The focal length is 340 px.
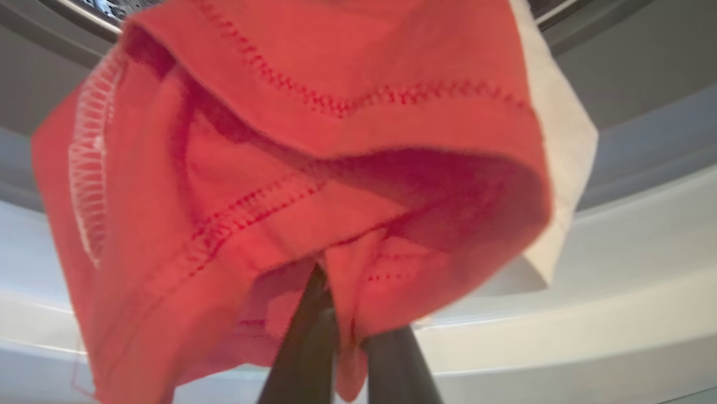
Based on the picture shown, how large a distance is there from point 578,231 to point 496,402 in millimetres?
157

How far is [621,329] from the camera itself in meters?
0.135

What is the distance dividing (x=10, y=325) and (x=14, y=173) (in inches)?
3.86

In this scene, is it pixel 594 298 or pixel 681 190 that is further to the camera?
pixel 594 298

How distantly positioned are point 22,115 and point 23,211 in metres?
0.032

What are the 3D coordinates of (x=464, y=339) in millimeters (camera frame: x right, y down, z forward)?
(50, 64, 158)

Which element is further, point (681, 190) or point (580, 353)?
point (580, 353)

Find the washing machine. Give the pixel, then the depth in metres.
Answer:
(646, 299), 0.127 metres

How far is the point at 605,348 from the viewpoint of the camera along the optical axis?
0.456 feet

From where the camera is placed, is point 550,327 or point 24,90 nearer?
point 24,90

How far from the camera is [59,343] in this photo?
15.5 cm

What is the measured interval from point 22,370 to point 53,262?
0.113 m

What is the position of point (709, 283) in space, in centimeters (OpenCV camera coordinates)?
(12.6, 2.9, 11.6)

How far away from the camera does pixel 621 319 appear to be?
0.133 m

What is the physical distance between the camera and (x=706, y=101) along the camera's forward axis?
0.071 m

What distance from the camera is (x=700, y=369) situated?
155 millimetres

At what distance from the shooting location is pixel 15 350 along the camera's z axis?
156 millimetres

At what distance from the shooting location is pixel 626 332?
13.4cm
